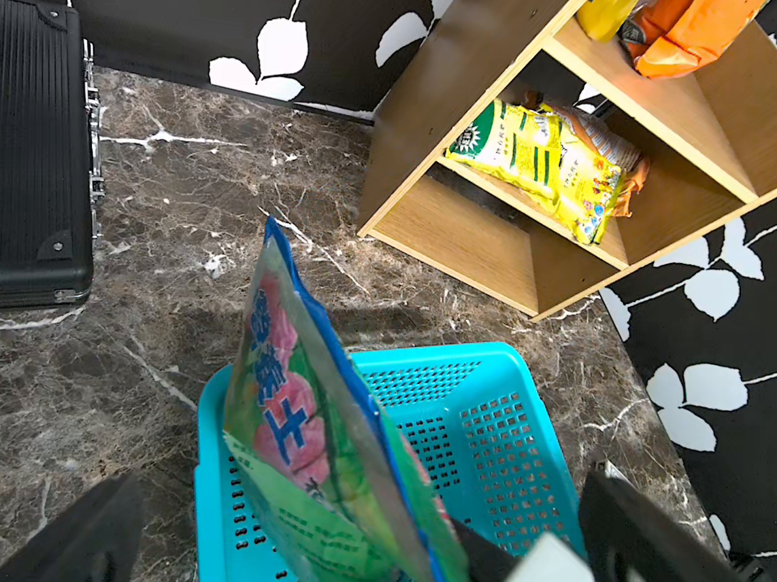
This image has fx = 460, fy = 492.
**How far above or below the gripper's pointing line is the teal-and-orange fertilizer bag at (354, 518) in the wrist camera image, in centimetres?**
You need 10.3 cm down.

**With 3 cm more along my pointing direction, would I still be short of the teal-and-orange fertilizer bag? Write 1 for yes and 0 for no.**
1

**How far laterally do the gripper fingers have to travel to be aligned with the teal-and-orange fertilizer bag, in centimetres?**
Best guess: 0.4 cm left.

